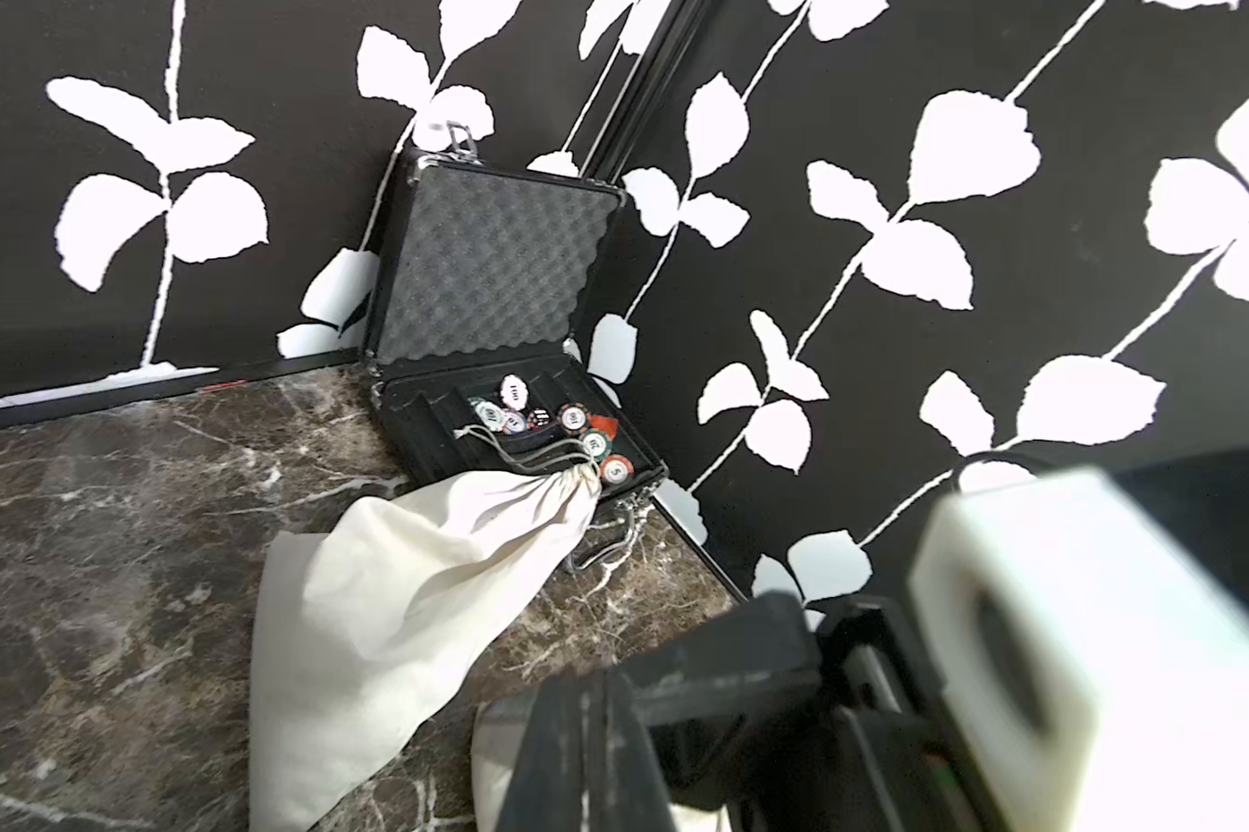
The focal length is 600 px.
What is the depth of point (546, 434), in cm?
69.2
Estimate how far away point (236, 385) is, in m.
0.551
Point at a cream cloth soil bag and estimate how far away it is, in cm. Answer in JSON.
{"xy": [383, 604], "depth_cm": 37.3}
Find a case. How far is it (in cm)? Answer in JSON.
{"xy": [496, 239], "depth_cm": 62.5}
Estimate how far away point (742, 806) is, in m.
0.156
